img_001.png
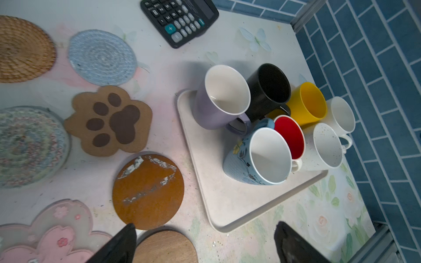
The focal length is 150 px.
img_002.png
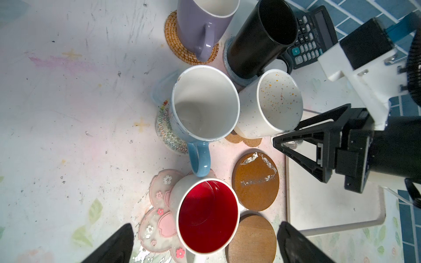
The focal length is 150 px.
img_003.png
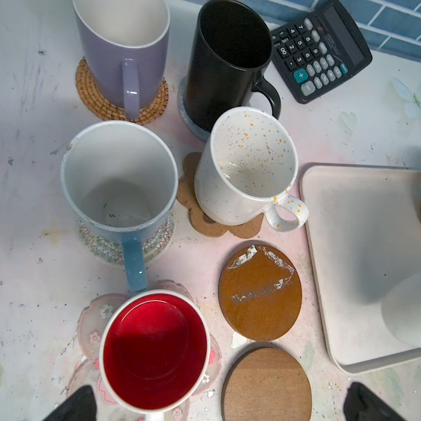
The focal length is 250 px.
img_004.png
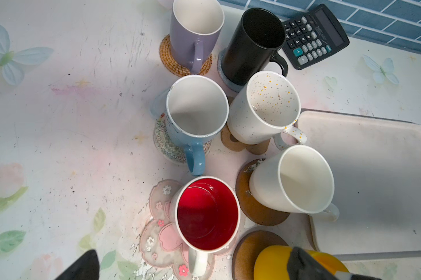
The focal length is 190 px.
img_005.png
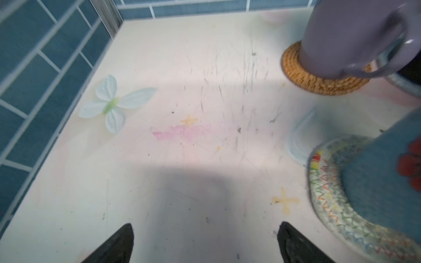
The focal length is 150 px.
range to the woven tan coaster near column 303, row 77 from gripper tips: 22.0cm.
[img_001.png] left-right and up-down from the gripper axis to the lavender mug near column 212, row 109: Right 1.3cm, up 2.5cm.
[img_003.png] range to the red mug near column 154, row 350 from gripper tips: 18.9cm.
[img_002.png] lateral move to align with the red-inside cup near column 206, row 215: Right 0.4cm.
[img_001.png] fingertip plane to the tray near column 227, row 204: 14.8cm.
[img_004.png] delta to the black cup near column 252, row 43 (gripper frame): Right 9.9cm, up 8.3cm, forward 28.1cm.
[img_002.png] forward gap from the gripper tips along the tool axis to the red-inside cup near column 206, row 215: 11.1cm.
